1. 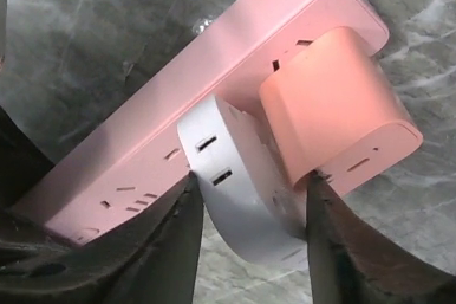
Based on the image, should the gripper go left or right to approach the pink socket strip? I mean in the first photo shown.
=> Left.
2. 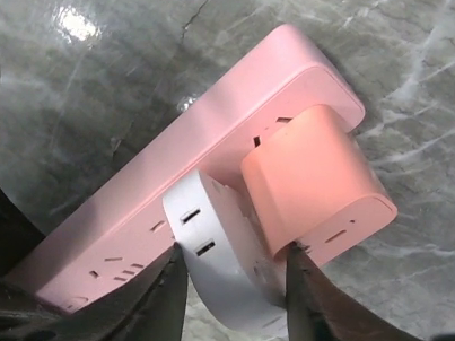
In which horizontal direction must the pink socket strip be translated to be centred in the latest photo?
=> Right.
